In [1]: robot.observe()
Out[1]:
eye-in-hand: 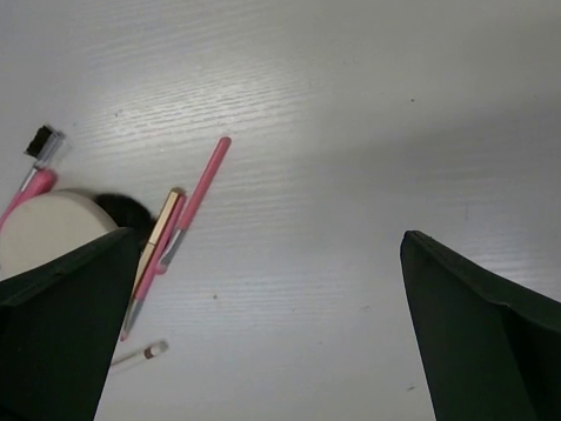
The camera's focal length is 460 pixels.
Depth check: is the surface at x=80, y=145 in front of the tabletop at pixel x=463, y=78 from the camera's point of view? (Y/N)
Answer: N
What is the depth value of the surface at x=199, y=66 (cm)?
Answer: It's about 27 cm away.
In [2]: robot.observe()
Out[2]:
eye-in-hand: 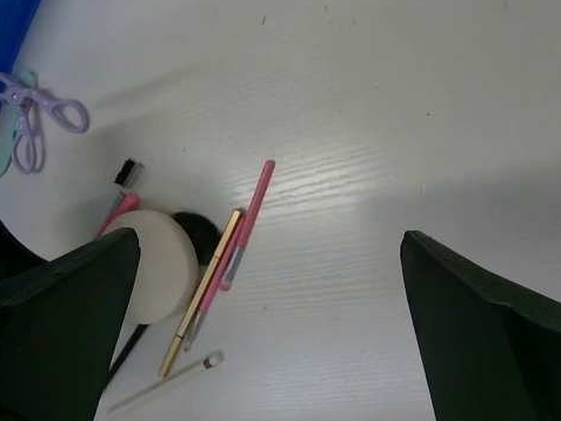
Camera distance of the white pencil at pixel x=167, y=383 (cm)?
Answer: 38 cm from the camera.
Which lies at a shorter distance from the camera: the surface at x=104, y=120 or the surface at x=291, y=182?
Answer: The surface at x=291, y=182 is the nearer one.
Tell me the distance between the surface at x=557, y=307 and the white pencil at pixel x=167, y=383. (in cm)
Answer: Straight line: 35 cm.
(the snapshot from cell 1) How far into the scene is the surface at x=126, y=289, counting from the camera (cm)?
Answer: 14 cm from the camera.
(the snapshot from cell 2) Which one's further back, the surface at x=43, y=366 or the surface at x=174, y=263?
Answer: The surface at x=174, y=263 is farther.
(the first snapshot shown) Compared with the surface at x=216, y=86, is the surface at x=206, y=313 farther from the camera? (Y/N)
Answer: Y
